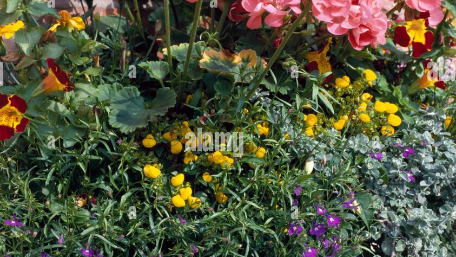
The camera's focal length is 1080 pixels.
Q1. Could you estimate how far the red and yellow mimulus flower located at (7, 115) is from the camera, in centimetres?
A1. Maybe 126.3 centimetres.

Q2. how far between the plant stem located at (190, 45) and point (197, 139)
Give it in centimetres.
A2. roughly 11.4 centimetres

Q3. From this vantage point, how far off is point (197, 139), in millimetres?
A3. It's 1329 millimetres away.

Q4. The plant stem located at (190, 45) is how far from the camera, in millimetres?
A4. Around 1322 millimetres.

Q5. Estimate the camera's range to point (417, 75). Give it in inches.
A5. Estimated at 60.1 inches.

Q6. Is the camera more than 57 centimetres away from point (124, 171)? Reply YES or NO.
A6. YES

